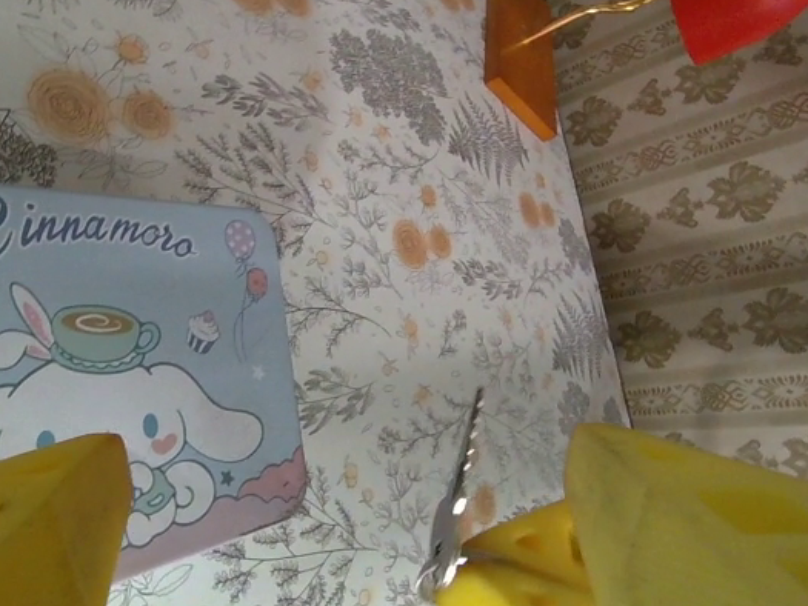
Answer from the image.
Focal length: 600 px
Q1. how far forward must the claw go to be level with the pastel-blue cartoon tin at pixel (x=54, y=331)
A1. Roughly 9.0 cm ahead of the tips.

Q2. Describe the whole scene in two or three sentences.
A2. Yellow gripper fingers reach in from the bottom over a pale surface printed with grey plants and orange flowers. A flat, rounded blue item with a white cartoon character lies on the left, and a shiny, thin metallic object is near the gripper. At the top right there is an orange-brown block with a gold-coloured stem and something red, in front of a beige surface with brown ornamental patterns.

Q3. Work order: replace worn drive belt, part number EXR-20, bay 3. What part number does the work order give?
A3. The part number is EXR-20.

Q4. Left or right: where is the pastel-blue cartoon tin at pixel (x=54, y=331) relative to the jaws?
A4. It's left for the pastel-blue cartoon tin at pixel (x=54, y=331).

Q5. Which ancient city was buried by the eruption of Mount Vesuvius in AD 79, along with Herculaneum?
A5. Pompeii

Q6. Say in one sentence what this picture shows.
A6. A close view from a gripper with yellow fingers shows a flower-patterned tabletop with a flat blue Cinnamoro-labelled item on it, next to a patterned wall or fabric.

